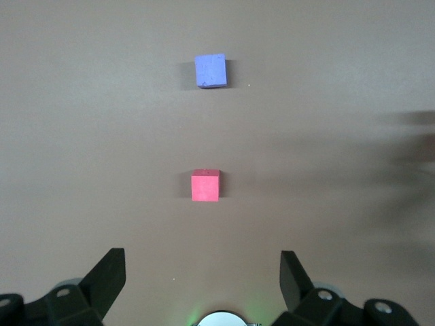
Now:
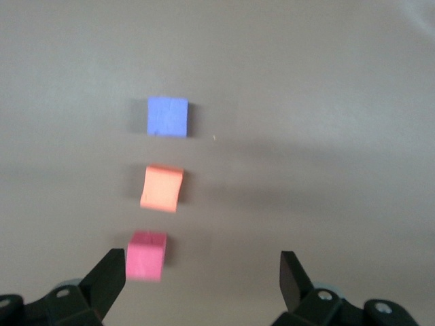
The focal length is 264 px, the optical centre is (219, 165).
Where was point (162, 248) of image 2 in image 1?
[217, 178]
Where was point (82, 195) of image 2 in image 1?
[152, 144]
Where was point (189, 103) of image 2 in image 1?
[226, 58]
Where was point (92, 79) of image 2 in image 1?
[149, 51]
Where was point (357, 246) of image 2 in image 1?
[387, 169]
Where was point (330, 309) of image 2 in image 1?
on the gripper
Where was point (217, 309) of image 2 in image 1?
[266, 231]
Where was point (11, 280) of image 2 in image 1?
[110, 214]
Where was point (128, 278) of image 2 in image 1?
[193, 208]
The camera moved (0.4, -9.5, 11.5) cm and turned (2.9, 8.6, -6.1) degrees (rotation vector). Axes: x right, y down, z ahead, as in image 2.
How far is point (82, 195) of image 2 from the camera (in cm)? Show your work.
In image 1: (152, 144)
Lens distortion: small
With the camera's turn undone = (152, 144) rotated by (-2.9, -8.6, 6.1) degrees = (110, 147)
Shift in y = 147 - 195 = -48 px
Pixels from centre = 147 - 165 = -18 px
Depth = (focal length × move down - pixels from centre × move ahead) / shift = (264 × (-9.5) - (-18) × 11.5) / (-48) = (-2508 - (-207)) / (-48) = -2301 / (-48) = 47.9 cm
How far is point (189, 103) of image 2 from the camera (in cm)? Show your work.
In image 1: (226, 58)
Lens distortion: small
With the camera's turn undone = (226, 58) rotated by (-2.9, -8.6, 6.1) degrees = (197, 72)
Shift in y = 72 - 103 = -31 px
Pixels from centre = 72 - 165 = -93 px
Depth = (focal length × move down - pixels from centre × move ahead) / shift = (264 × (-9.5) - (-93) × 11.5) / (-31) = (-2508 - (-1069.5)) / (-31) = -1438.5 / (-31) = 46.4 cm
